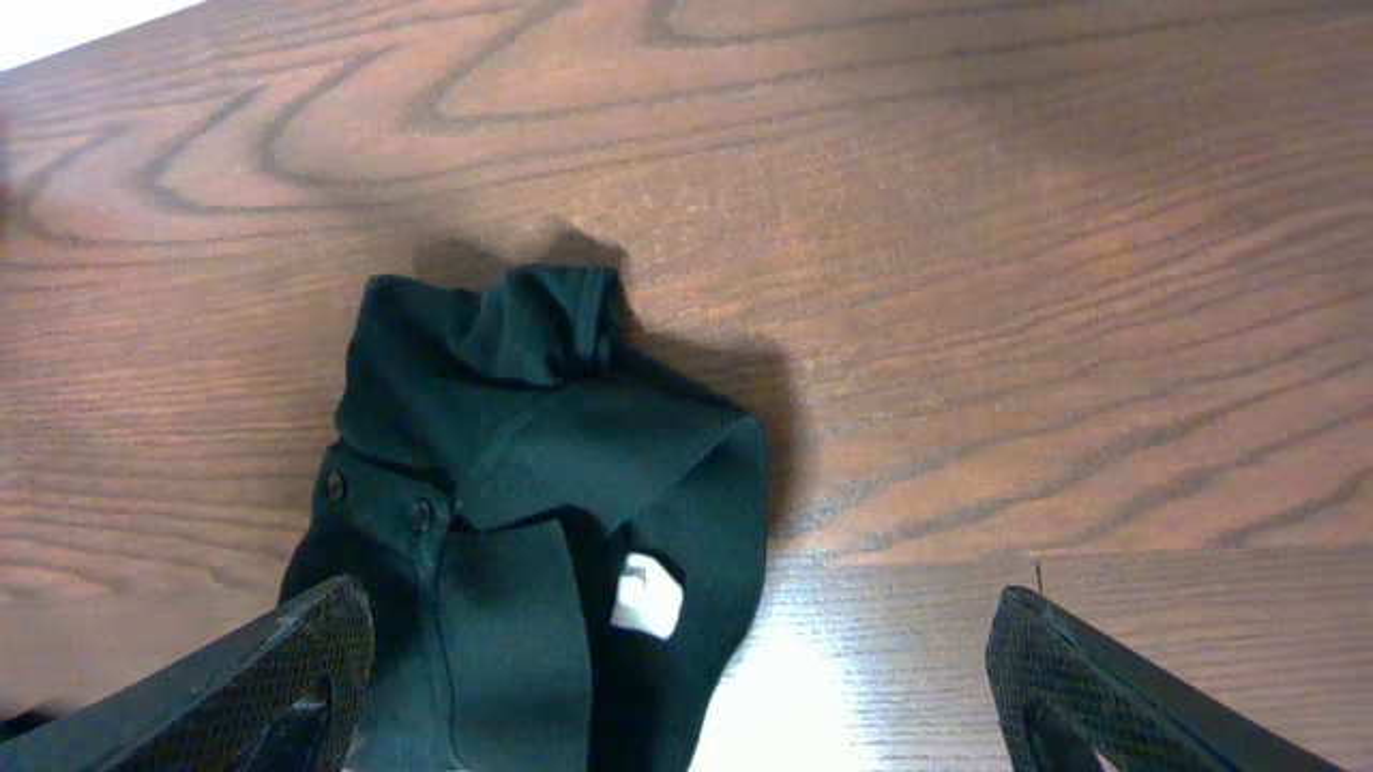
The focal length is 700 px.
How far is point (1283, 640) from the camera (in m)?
0.25
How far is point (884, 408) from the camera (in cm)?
29.5
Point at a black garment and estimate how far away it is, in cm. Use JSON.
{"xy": [537, 457], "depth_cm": 27.9}
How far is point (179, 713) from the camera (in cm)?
6.0
